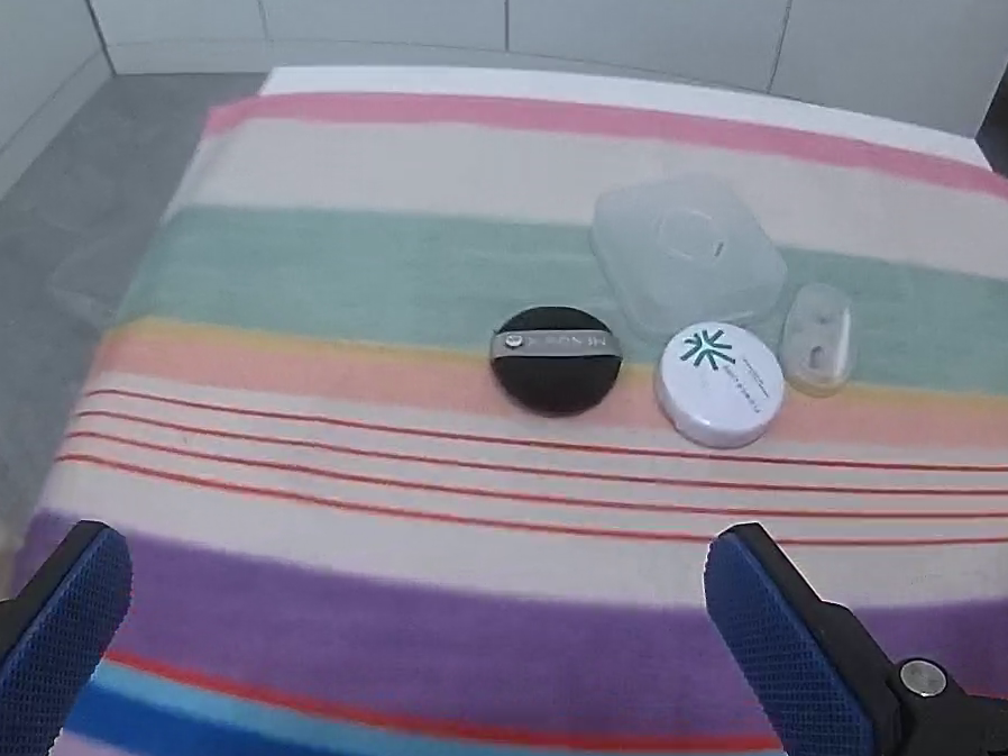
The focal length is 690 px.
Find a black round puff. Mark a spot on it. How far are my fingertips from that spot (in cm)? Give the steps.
Where the fingertips would meet: pixel (414, 512), depth ≈ 13.1 cm
Black round puff: pixel (558, 372), depth ≈ 28.2 cm
Ahead = object depth - fingertip depth = 28.2 - 13.1 = 15.1 cm
Right of the fingertips ≈ 5.9 cm
Down from the fingertips ≈ -1.8 cm
Straight-line distance = √(ahead² + right² + down²) = √(15.1² + 5.9² + (-1.8)²) = 16.3 cm
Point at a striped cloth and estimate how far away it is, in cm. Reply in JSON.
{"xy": [535, 608], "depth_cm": 23.5}
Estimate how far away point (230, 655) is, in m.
0.231
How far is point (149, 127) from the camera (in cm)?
125.5
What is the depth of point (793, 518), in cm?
24.4
